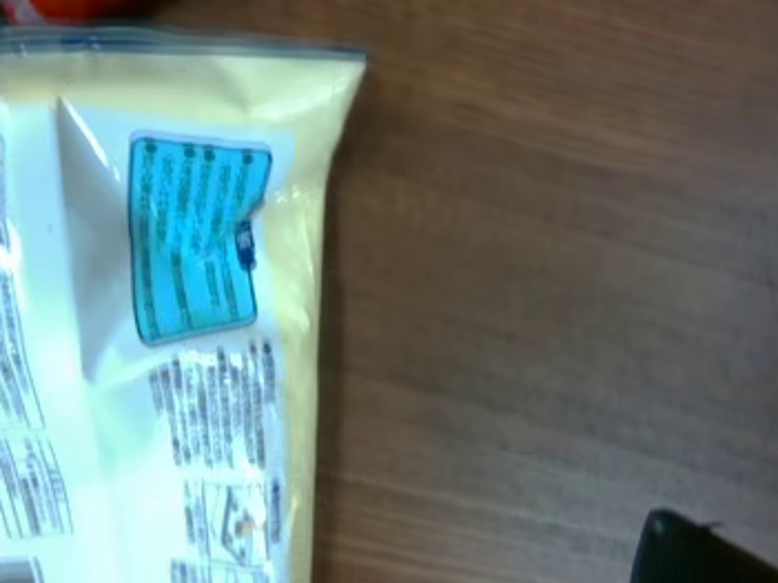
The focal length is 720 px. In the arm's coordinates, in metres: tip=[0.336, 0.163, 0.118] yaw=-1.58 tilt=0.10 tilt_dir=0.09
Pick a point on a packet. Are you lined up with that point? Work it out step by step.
Packet: at (89, 162)
Going straight down, the gripper lands at: (293, 279)
Offset right in the image ≈ -0.048 m
Offset up in the image ≈ 0.035 m
Image right, in the arm's axes = (cos(yaw), sin(yaw)) = (cos(-1.58), sin(-1.58)) = (-0.009, -1.000)
Image up, in the arm's axes = (-sin(yaw), cos(yaw)) = (1.000, -0.009)
Move = offset right · image right + offset up · image up = -0.048 · (-0.009, -1.000) + 0.035 · (1.000, -0.009) = (0.035, 0.048) m
New position = tip + move = (0.336, 0.163) + (0.035, 0.048) = (0.371, 0.211) m
Distance to move = √(0.035² + 0.048²) = 0.059 m
Lined up (within 0.02 m)? 0.059 ≥ 0.02, so no
